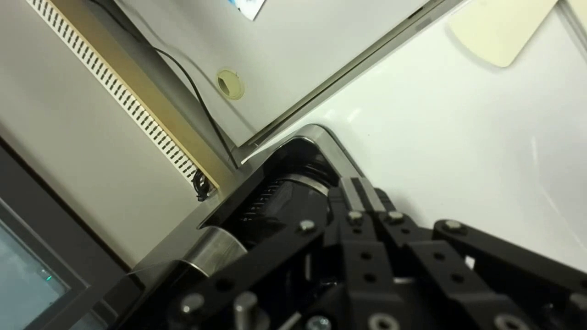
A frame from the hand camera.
Let me know the depth of point 206,33. Measure in millimeters. Format: JSON
Answer:
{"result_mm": 674}
Please tell me the depth of the carafe @ 298,202 as seen from the camera. Measure in millimeters. Format: JSON
Answer:
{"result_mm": 431}
Between point 152,144 and point 402,137, which is further from where the shot was taken? Format: JSON
Answer:
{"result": "point 152,144"}
depth of point 407,77
Measure in millimeters. Format: JSON
Answer:
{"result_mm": 387}
What's the z-distance of point 465,185 from the camera? Measure in millimeters. Format: JSON
Answer:
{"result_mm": 420}
Give me the depth of point 321,112. Measure in millimeters. Format: JSON
Answer:
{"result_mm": 467}
